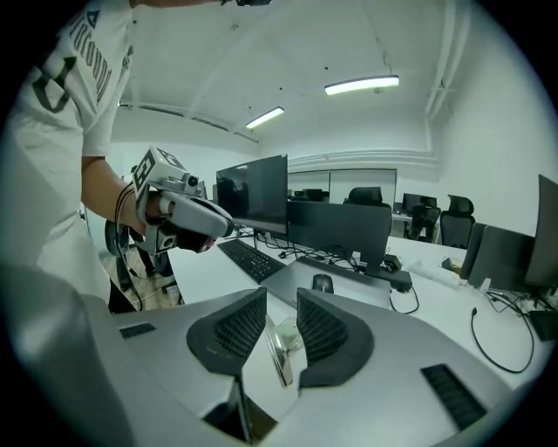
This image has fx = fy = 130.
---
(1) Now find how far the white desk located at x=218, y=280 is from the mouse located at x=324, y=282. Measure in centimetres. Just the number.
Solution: 35.9
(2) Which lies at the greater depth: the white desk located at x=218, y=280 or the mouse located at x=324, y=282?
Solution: white desk
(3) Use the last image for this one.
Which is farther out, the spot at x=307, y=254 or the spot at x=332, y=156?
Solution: spot at x=332, y=156
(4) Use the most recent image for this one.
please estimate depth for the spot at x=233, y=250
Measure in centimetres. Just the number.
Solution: 63.8
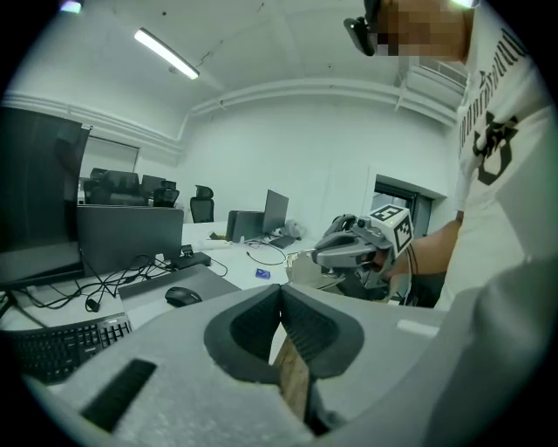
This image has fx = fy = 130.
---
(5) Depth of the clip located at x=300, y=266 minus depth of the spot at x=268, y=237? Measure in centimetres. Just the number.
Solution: -109.5
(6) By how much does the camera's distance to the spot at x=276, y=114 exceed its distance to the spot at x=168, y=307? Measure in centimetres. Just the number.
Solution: 162.4
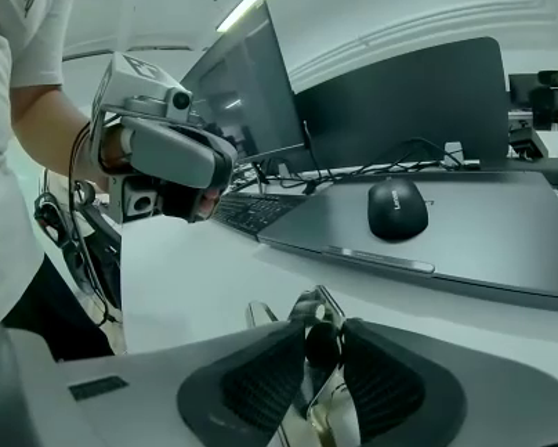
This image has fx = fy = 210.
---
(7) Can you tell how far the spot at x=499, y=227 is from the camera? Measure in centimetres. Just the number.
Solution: 12.3
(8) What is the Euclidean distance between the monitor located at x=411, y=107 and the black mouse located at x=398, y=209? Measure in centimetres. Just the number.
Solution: 33.6
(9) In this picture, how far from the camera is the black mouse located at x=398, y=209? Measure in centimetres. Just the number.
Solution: 17.1
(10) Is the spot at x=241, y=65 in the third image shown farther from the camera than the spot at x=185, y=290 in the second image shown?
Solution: yes
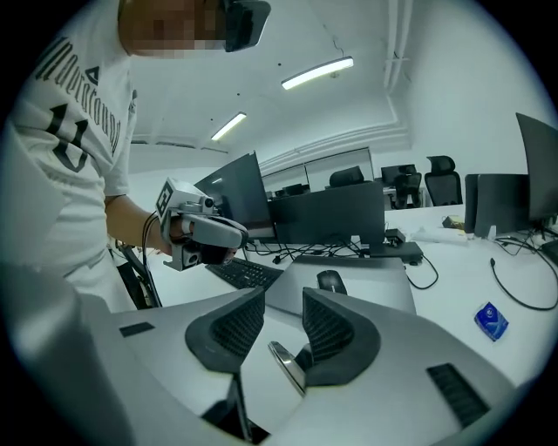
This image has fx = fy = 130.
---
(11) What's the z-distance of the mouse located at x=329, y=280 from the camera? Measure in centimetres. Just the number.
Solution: 28.7
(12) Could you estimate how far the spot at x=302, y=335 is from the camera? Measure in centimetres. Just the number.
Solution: 22.1
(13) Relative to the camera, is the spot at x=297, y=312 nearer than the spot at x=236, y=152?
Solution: yes
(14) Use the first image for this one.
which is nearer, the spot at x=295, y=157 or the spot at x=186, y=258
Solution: spot at x=186, y=258
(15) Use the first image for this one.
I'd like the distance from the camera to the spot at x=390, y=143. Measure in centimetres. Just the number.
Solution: 213.4
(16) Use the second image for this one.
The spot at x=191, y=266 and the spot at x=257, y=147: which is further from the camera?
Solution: spot at x=257, y=147
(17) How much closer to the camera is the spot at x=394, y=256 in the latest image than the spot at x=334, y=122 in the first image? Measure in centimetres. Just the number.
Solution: 240.1
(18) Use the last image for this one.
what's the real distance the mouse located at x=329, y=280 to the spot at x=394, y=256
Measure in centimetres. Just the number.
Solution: 26.0
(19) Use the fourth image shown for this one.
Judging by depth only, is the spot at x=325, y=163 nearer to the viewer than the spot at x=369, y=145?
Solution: no
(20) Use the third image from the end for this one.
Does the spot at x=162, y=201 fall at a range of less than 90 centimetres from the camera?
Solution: no
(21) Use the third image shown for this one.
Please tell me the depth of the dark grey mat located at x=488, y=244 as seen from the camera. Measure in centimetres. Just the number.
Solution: 11.7
